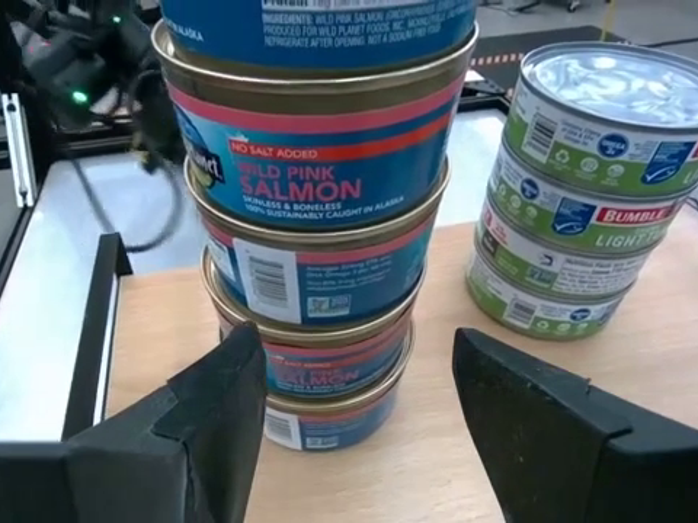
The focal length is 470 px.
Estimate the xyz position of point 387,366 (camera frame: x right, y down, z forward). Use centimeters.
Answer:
(1.5, 4.2, 18.7)

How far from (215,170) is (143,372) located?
0.158m

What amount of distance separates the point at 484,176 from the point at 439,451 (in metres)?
0.527

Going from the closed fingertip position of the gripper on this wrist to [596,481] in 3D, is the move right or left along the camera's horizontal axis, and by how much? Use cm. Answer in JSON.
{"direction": "right", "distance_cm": 2.7}

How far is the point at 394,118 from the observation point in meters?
0.106

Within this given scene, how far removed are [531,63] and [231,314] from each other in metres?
0.170

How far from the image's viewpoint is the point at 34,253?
20.67 inches

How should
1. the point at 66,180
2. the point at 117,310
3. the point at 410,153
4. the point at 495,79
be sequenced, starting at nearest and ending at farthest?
the point at 410,153
the point at 117,310
the point at 66,180
the point at 495,79

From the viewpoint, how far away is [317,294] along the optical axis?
5.49 inches

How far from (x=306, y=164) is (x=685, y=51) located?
175.04 inches

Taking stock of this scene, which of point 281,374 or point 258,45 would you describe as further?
point 281,374

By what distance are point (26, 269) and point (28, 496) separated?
0.580 metres

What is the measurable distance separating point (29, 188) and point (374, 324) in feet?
2.084

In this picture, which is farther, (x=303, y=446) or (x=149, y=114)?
(x=149, y=114)

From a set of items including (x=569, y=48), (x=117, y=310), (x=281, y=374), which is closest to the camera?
(x=281, y=374)

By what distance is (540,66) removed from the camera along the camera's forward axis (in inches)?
8.33

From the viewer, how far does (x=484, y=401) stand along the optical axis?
0.294 feet

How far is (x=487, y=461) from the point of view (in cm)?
9.0

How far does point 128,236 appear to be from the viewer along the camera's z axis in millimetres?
554

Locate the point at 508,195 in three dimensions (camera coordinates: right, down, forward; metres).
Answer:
(0.074, -0.031, 0.225)

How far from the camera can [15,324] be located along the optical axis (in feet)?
1.459

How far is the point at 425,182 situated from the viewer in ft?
0.421

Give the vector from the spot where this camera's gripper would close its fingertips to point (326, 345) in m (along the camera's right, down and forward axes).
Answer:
(-0.011, 0.008, 0.045)

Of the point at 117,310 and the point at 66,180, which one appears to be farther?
the point at 66,180

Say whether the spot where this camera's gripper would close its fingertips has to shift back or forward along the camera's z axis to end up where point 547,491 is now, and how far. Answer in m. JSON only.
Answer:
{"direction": "back", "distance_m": 0.039}

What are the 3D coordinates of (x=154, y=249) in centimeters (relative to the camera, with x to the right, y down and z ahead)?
(-22.8, -1.5, 53.7)

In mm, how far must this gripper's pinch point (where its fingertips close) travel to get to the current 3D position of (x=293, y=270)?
34
